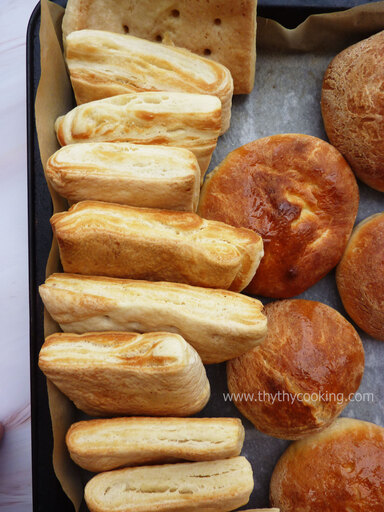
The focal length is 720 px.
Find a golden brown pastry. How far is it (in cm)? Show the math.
Pixel: (157, 312)
Edge pixels: (41, 294), (265, 328)
Size in pixels = √((265 − 41)² + (328 − 294)²) = 227 px
Real size ≈ 11.5 cm
Depth = focal length × real size ÷ size in pixels = 720 × 11.5 ÷ 227 = 36.5 cm
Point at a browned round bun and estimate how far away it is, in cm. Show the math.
Pixel: (287, 208)
Edge pixels: (257, 140), (317, 280)
Size in pixels = √((317 − 257)² + (280 − 140)²) = 152 px
Real size ≈ 8.9 cm
Depth = focal length × real size ÷ size in pixels = 720 × 8.9 ÷ 152 = 42.2 cm
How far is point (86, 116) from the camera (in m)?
0.39
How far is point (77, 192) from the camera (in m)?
0.38
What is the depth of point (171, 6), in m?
0.41
